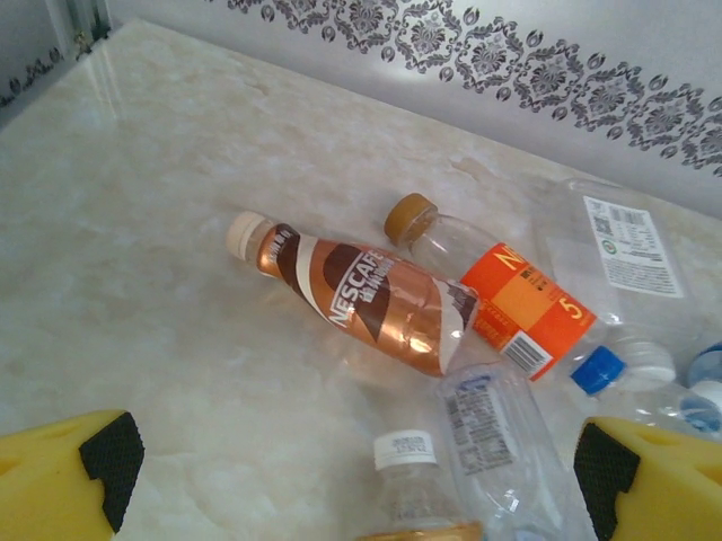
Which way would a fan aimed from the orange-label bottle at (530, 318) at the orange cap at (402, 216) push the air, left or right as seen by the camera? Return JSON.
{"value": "left"}
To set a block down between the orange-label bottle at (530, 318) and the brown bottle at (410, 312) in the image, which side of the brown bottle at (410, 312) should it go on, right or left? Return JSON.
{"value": "right"}
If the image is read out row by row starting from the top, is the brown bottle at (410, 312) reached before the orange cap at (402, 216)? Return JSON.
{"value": "no"}
